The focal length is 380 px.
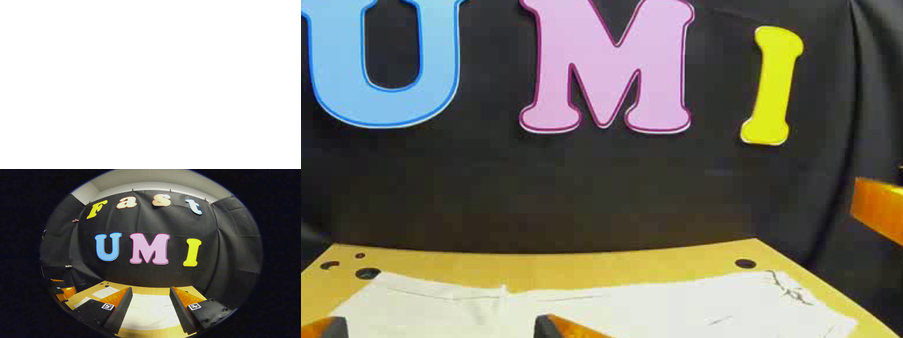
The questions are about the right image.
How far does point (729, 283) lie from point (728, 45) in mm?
545

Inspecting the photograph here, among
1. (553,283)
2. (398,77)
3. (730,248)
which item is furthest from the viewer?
(730,248)

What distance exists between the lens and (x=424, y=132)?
61.3 centimetres

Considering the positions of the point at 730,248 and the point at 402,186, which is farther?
the point at 730,248

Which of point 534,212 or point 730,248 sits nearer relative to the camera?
point 534,212

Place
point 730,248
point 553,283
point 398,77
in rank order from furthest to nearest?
point 730,248 → point 553,283 → point 398,77

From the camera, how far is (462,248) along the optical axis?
0.751 meters

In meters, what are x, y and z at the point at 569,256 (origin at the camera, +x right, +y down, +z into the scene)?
(-0.062, 0.218, 0.820)

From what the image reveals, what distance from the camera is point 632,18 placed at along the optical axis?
25.97 inches

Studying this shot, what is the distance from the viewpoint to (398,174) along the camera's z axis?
2.071ft

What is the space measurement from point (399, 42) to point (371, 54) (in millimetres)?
57

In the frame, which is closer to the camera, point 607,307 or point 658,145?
point 607,307

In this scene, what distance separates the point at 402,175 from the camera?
635mm

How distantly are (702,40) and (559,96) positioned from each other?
1.105 feet

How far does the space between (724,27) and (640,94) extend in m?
0.267

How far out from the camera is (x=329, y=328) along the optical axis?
10.8 centimetres

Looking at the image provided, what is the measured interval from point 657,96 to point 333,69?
608mm

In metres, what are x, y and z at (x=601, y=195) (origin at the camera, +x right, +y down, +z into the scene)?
(0.000, 0.059, 0.764)

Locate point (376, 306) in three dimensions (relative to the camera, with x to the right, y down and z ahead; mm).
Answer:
(-355, 276, 506)

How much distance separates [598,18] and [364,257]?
739 mm

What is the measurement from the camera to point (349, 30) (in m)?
0.493

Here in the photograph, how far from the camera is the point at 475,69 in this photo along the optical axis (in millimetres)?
600

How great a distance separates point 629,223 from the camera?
80.5 centimetres
